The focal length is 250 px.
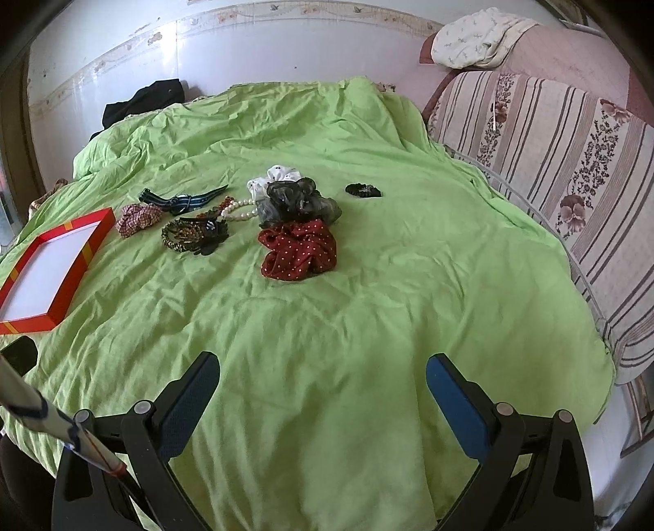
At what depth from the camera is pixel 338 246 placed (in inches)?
11.07

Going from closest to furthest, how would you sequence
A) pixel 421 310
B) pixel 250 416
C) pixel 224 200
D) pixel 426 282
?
pixel 250 416, pixel 421 310, pixel 426 282, pixel 224 200

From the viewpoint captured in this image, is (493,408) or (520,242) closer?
(493,408)

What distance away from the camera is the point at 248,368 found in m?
0.166

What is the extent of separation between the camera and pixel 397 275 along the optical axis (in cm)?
24.7

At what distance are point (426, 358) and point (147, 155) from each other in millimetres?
771

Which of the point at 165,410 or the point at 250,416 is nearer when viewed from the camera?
the point at 165,410

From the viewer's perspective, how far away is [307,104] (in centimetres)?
52.7

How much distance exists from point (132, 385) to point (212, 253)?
171 mm

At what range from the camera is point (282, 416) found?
5.63 inches

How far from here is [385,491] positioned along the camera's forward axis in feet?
0.345

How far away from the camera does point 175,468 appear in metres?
0.110

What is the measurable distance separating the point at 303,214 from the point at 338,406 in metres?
0.190

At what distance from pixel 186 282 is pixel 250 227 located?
0.385ft

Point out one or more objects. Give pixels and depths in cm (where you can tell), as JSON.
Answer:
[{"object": "plaid scrunchie", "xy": [137, 218], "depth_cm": 28.5}, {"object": "shallow red box", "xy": [82, 261]}, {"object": "small black hair tie", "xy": [363, 189]}, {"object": "pearl string", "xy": [240, 212]}, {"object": "pale cloth", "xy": [473, 32]}, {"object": "striped floral sofa", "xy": [571, 163]}]

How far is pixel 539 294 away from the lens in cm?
20.2

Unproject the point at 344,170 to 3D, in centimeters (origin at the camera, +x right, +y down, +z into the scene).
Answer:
(4.3, -21.9, 45.8)

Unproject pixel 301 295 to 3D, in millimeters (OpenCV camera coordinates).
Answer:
(-18, 12, 219)
